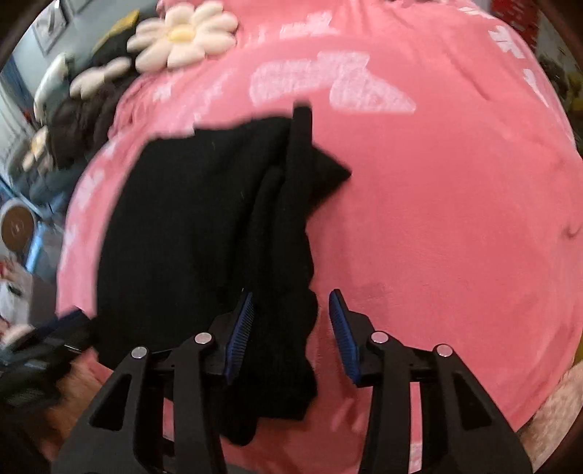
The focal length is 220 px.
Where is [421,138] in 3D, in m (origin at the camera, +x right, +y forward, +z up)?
(0.131, 0.184, 0.104)

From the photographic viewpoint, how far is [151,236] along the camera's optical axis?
158 mm

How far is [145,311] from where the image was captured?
13.8 centimetres

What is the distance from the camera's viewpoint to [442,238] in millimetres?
142

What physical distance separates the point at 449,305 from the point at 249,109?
11.68 inches

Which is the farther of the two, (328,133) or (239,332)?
(328,133)

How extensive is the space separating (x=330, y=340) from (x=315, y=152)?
0.451 feet

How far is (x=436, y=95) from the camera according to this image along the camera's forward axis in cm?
23.3

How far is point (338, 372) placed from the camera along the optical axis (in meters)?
0.123

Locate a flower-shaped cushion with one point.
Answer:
[182,37]

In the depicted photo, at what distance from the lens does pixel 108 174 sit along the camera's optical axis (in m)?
0.367

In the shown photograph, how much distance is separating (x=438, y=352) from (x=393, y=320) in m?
0.069

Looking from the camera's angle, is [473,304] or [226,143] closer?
[473,304]

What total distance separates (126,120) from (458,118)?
88.5 centimetres

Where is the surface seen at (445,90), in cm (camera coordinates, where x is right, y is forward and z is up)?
(25.5, 24.7, 24.9)

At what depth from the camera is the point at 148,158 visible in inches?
7.94

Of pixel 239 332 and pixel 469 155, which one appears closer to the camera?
pixel 239 332

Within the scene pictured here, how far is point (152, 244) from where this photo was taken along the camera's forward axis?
0.508 feet
